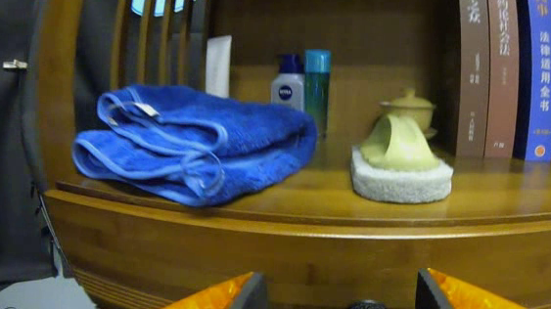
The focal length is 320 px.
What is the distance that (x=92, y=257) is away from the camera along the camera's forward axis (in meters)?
0.214

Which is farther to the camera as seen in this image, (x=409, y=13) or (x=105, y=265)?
(x=409, y=13)

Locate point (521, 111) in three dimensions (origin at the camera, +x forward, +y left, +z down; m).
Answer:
(0.293, -0.284, -0.058)

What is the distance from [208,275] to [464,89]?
329 millimetres

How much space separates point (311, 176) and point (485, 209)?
145mm

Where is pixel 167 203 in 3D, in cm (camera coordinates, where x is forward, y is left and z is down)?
(20.3, 7.3, 3.7)

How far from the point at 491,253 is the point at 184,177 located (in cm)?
19.3

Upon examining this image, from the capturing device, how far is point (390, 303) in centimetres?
16.5

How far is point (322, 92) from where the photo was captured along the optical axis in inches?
17.24

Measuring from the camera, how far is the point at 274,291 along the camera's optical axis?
0.593 feet

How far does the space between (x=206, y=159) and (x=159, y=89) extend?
0.523ft

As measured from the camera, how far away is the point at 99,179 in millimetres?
240

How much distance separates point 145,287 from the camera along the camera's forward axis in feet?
0.678

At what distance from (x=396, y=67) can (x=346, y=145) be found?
0.625ft

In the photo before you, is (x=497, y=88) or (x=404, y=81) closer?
(x=497, y=88)

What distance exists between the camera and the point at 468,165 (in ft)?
0.933

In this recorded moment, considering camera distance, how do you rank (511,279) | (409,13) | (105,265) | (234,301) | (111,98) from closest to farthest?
1. (234,301)
2. (511,279)
3. (105,265)
4. (111,98)
5. (409,13)

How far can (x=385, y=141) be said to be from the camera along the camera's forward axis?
0.229 meters

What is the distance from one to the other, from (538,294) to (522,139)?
9.27 inches

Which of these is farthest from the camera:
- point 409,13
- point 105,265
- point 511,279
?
point 409,13

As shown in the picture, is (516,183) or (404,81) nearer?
(516,183)

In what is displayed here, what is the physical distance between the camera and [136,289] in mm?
210

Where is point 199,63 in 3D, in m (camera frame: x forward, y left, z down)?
(0.487, 0.127, -0.164)
